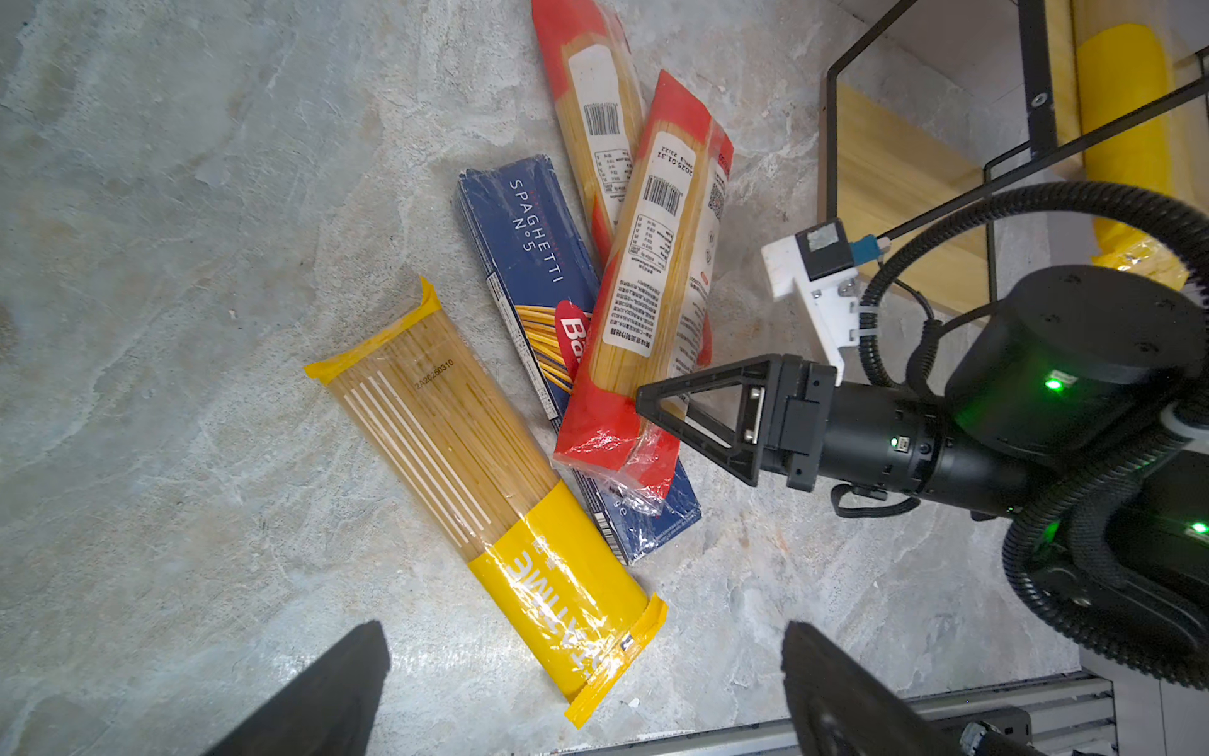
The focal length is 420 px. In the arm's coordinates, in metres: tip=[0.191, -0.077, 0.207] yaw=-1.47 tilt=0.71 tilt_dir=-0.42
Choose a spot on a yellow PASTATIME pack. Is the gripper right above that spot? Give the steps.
Yellow PASTATIME pack: pixel (470, 470)
Where the gripper would land: (474, 521)
Gap right in the image ≈ -0.003 m
Gap up in the image ≈ 0.028 m
Image right, in the arm's axes = (cos(yaw), sin(yaw)) = (cos(-1.47), sin(-1.47)) = (0.101, -0.995)
Image up, in the arm's axes = (-sin(yaw), cos(yaw)) = (0.995, 0.101)
Move = gap right * image right + gap up * image up = -0.003 * (0.101, -0.995) + 0.028 * (0.995, 0.101) = (0.028, 0.006) m
New position = tip + move = (0.191, -0.077) + (0.028, 0.006) = (0.219, -0.071) m
Length of the move = sqrt(0.028^2 + 0.006^2) = 0.029 m
Lined up (within 0.02 m)? 0.029 >= 0.02, so no
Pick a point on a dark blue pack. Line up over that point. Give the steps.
Dark blue pack: pixel (523, 249)
Where the gripper would land: (474, 521)
Gap right in the image ≈ 0.026 m
Gap up in the image ≈ 0.164 m
Image right, in the arm's axes = (cos(yaw), sin(yaw)) = (cos(-1.47), sin(-1.47)) = (0.101, -0.995)
Image up, in the arm's axes = (-sin(yaw), cos(yaw)) = (0.995, 0.101)
Move = gap right * image right + gap up * image up = 0.026 * (0.101, -0.995) + 0.164 * (0.995, 0.101) = (0.166, -0.009) m
New position = tip + move = (0.191, -0.077) + (0.166, -0.009) = (0.357, -0.086) m
Length of the move = sqrt(0.166^2 + (-0.009)^2) = 0.166 m
Lined up already (within 0.02 m)? 0.166 >= 0.02, so no
